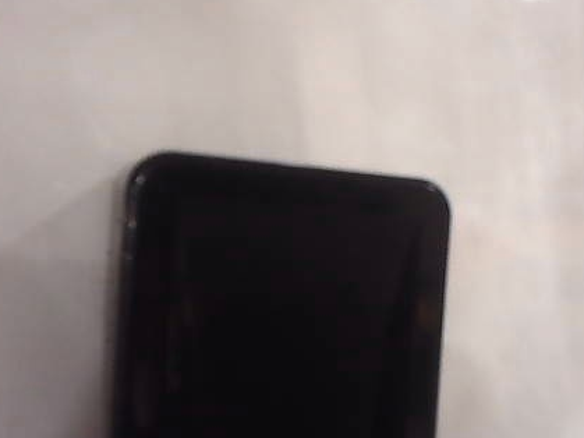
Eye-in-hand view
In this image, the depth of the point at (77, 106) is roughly 0.103 m.
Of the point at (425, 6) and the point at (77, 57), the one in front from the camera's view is the point at (77, 57).
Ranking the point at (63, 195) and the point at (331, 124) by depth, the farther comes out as the point at (331, 124).
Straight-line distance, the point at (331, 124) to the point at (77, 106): 0.048 m.
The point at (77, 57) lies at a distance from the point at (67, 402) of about 0.055 m.
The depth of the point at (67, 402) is 0.104 m.
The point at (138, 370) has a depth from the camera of 0.094 m.
